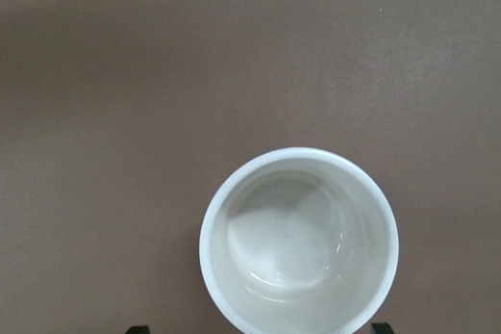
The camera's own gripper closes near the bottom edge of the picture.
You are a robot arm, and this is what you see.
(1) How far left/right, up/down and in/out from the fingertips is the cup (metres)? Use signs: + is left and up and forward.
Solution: -0.019, +0.021, +0.086
